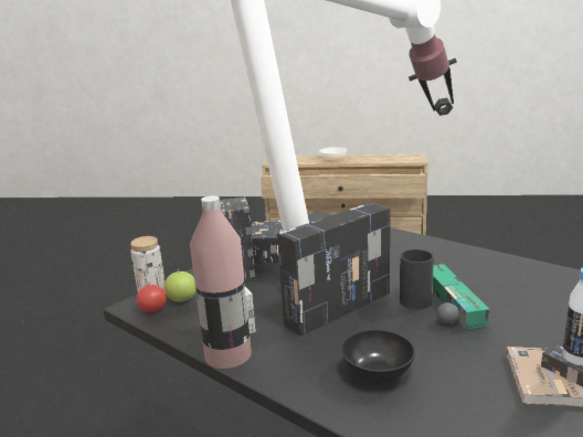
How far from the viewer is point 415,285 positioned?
1140 mm

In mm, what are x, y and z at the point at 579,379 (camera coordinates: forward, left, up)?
(872, -456, -255)

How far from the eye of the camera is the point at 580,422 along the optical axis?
2.703 ft

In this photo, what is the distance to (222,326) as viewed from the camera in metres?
0.972

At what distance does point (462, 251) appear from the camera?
142.2 centimetres

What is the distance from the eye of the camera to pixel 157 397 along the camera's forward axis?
2.127 metres

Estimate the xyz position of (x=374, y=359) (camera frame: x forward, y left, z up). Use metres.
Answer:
(0.995, -0.151, -0.255)

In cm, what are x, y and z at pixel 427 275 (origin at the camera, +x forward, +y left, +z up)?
(113.6, -28.1, -11.7)

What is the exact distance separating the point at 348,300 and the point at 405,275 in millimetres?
130

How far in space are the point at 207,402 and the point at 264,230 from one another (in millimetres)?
953

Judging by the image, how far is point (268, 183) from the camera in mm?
2617

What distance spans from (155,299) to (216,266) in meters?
0.317

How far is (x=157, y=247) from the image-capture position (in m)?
1.244

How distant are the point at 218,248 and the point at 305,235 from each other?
0.621 ft

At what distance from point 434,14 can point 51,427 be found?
1.868 metres

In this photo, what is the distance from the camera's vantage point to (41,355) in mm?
2447

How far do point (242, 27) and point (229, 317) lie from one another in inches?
20.39

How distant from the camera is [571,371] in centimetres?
88.0
